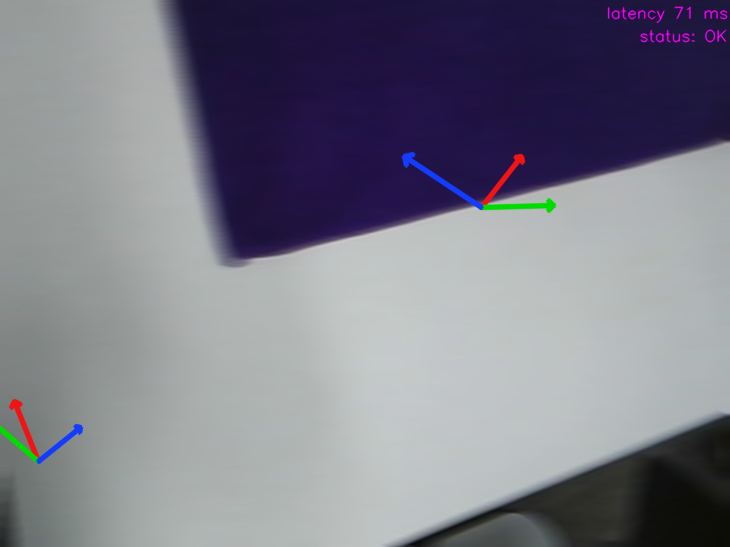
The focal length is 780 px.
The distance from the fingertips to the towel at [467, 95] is 0.274 m.
